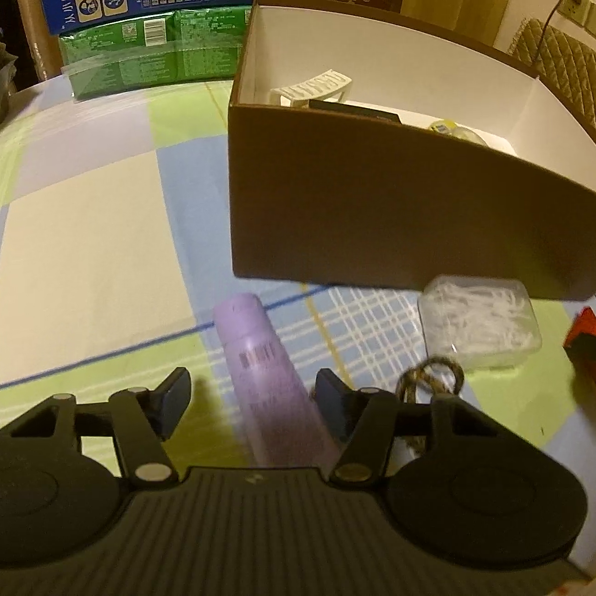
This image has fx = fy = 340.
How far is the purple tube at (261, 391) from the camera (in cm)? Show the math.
Physical size ≈ 3.5 cm
Edge pixels: (237, 404), (297, 373)
Apparent size = √((297 - 237)² + (404 - 373)²) = 68 px
Distance = focal length · physical size / apparent size = 340 · 3.5 / 68 = 17.5 cm
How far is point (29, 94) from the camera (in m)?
0.360
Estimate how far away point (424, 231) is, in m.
0.162
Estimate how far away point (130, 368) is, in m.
0.187
